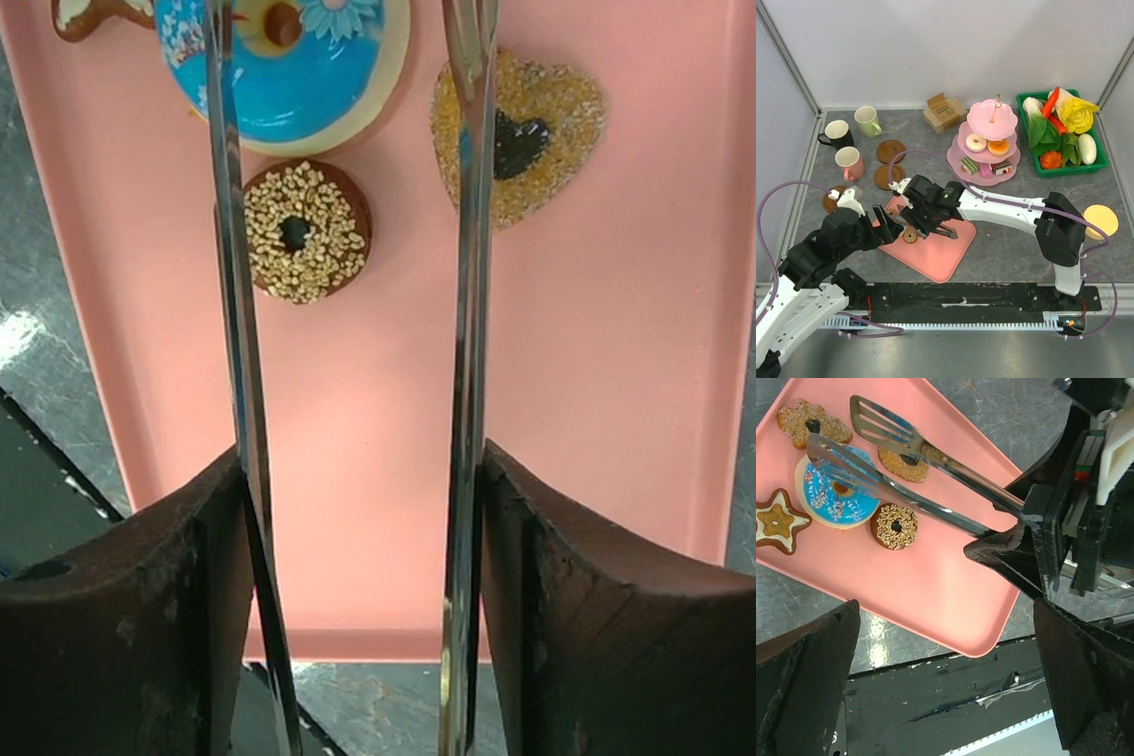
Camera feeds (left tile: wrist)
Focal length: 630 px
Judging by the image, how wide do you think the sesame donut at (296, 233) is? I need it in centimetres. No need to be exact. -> 4 cm.
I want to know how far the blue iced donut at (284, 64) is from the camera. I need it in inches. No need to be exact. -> 6 in.
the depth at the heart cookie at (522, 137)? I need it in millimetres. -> 181 mm.
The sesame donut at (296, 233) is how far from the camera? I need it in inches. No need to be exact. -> 8 in.
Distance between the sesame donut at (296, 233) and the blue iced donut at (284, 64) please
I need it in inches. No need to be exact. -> 2 in.
